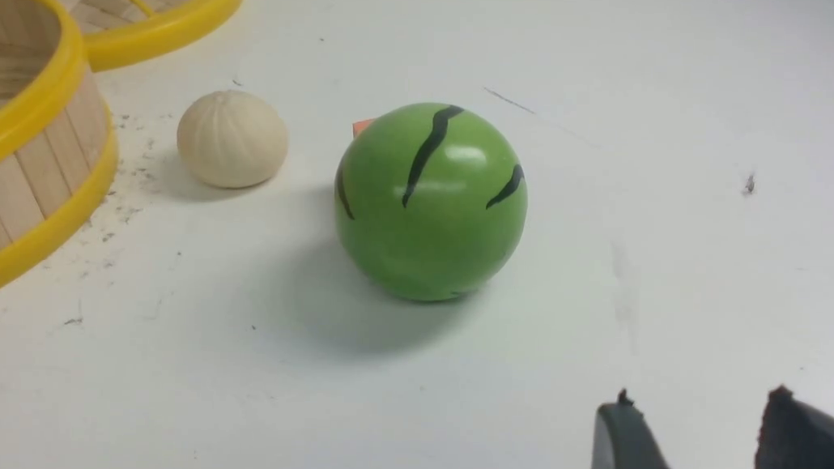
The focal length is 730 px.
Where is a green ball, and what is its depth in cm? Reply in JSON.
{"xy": [429, 184], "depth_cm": 25.5}
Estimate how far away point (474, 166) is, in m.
0.259
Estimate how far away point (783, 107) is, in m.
0.400
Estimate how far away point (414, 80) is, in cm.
43.9
